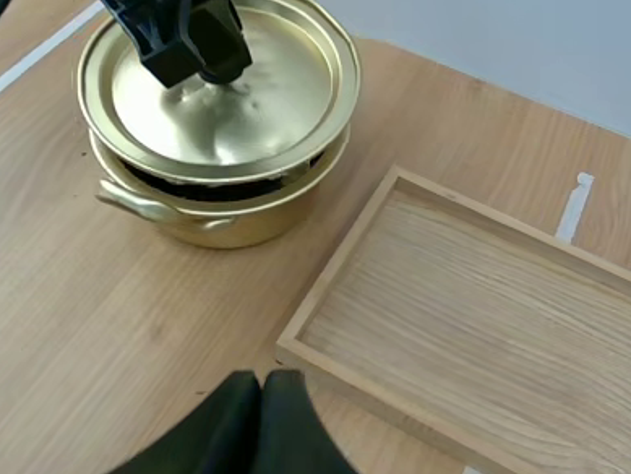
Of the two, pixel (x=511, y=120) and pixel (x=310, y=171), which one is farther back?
pixel (x=511, y=120)
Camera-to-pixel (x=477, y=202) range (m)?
0.459 metres
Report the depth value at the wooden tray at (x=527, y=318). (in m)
0.397 metres
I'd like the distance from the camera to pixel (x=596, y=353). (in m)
0.385 metres
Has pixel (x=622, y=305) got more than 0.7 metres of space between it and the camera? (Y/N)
N
